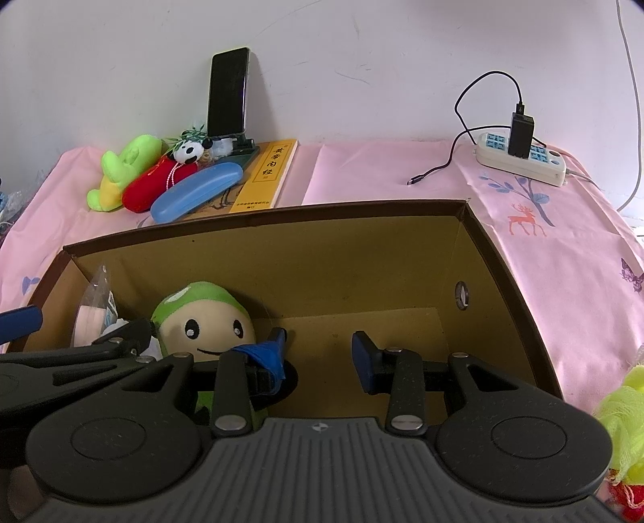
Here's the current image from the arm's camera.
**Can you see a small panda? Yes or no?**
yes

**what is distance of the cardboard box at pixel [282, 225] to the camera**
approx. 19.4 cm

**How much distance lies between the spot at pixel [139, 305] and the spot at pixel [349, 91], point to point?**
approx. 46.7 cm

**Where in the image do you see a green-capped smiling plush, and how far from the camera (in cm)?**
[205, 317], 17.8 cm

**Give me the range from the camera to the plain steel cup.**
can't see any plain steel cup

